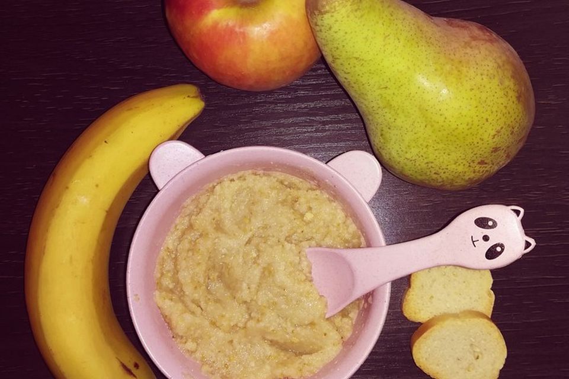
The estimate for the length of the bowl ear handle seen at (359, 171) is 2.3 cm.
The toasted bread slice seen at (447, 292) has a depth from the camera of 43.2 cm.
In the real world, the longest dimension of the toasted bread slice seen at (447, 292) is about 4.4 cm.
